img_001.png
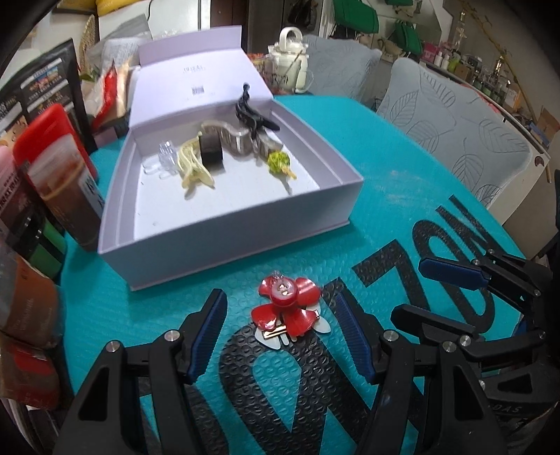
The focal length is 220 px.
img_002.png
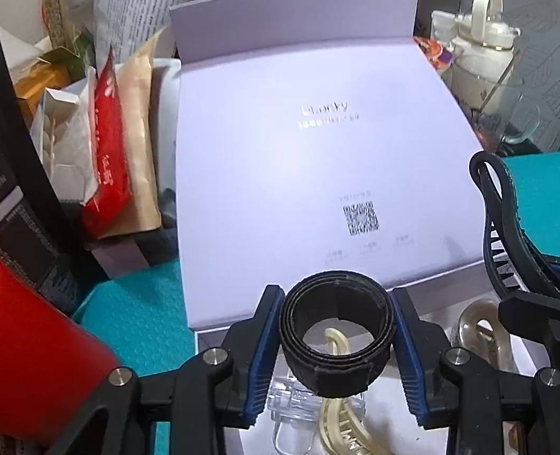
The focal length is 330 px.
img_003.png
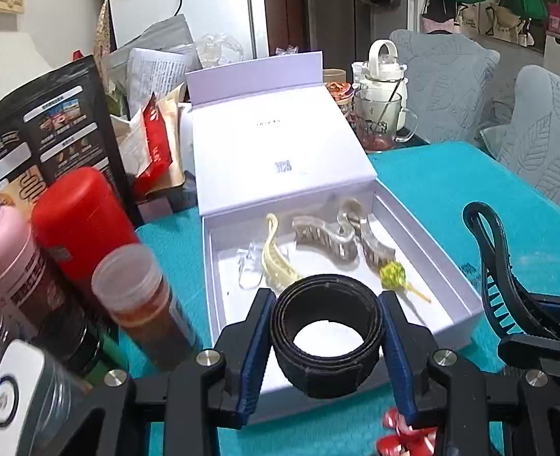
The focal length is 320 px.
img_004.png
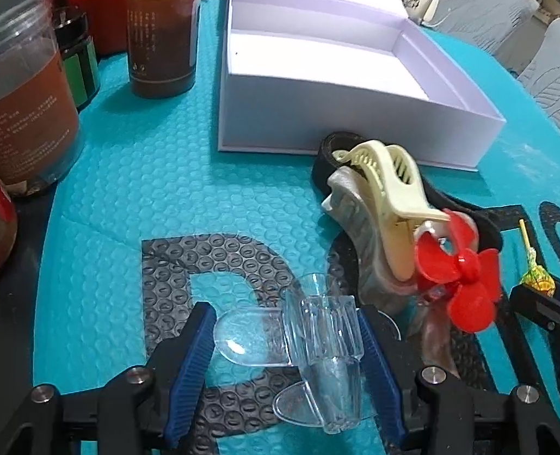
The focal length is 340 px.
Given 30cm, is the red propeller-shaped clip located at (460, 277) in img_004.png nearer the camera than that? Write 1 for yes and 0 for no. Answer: 1
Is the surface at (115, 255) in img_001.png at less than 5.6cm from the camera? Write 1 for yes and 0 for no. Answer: 0
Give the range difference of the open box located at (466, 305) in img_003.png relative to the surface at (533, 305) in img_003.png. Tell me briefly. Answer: The open box located at (466, 305) in img_003.png is 13.6cm farther back.
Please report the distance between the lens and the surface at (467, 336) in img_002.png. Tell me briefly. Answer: Somewhere near 16.6cm.
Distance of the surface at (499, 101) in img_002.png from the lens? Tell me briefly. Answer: The camera is 28.4cm from the surface at (499, 101) in img_002.png.
